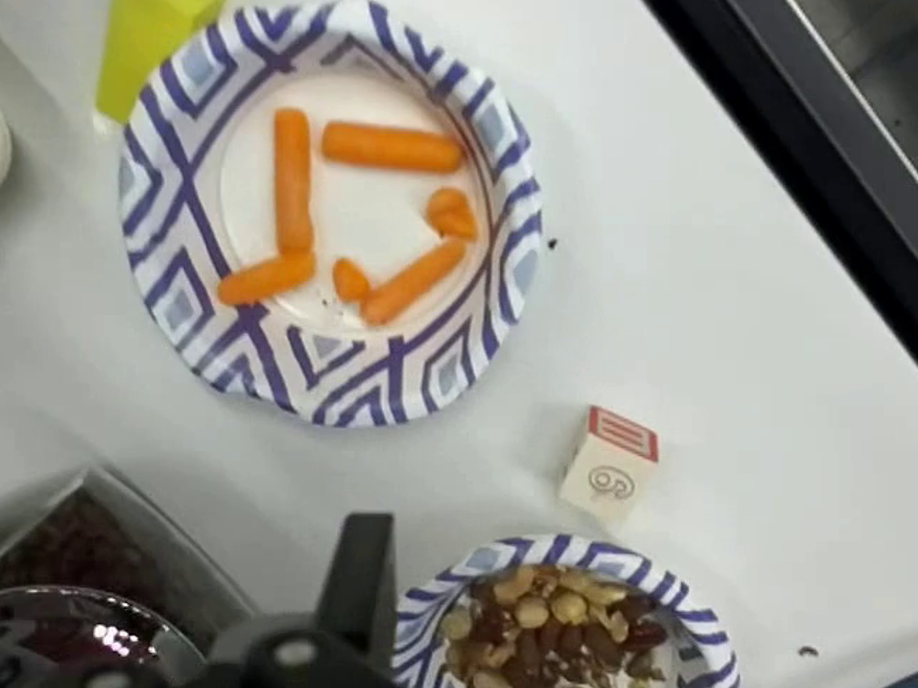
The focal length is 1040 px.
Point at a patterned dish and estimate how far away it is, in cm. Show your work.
Position in the image: (513, 212)
Edge pixels: (322, 2), (339, 427)
Size in the image = √((339 - 322)² + (427 - 2)²) = 425 px
Physical size ≈ 14.5 cm
Depth = focal length · physical size / size in the image = 1040 · 14.5 / 425 = 35.5 cm
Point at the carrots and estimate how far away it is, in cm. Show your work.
Position in the image: (391, 149)
Edge pixels: (321, 141), (463, 155)
Size in the image = √((463 - 321)² + (155 - 141)²) = 143 px
Physical size ≈ 5.1 cm
Depth = focal length · physical size / size in the image = 1040 · 5.1 / 143 = 37.1 cm
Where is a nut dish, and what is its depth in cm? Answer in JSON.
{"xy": [709, 659], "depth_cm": 41.2}
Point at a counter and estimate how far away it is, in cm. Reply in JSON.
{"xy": [692, 256], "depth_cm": 38.1}
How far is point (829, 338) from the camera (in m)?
0.386
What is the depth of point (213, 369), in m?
0.384
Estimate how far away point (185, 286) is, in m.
0.379
